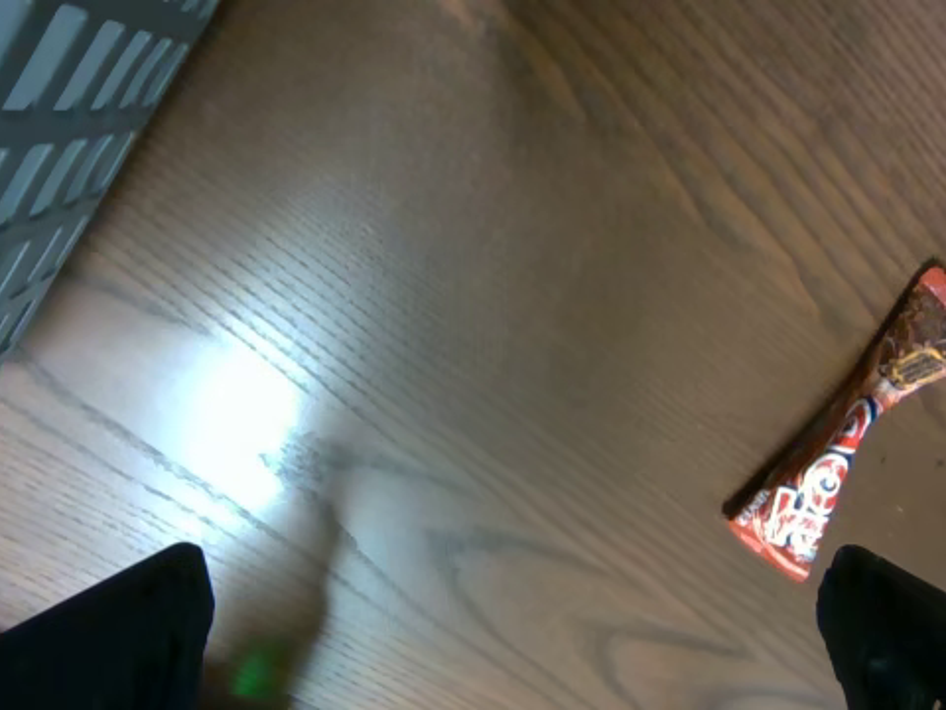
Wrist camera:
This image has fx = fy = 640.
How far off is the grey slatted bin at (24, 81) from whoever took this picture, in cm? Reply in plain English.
The range from the camera to the grey slatted bin at (24, 81) is 15.0 cm.
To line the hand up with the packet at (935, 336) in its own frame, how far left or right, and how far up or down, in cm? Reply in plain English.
The alignment correction needed for the packet at (935, 336) in gripper coordinates is 21.9 cm to the right and 6.3 cm down.
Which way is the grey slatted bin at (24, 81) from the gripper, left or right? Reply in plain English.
To line up with the grey slatted bin at (24, 81), the gripper must shift left.
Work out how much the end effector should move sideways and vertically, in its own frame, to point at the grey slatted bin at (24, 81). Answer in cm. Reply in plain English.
To center the grey slatted bin at (24, 81) on the tool axis, the gripper moves 11.5 cm to the left and 6.5 cm up.
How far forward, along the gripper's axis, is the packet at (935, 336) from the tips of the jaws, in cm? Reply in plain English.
Counting only the direction the gripper points, the packet at (935, 336) is ahead of the jaw tips by 23.0 cm.
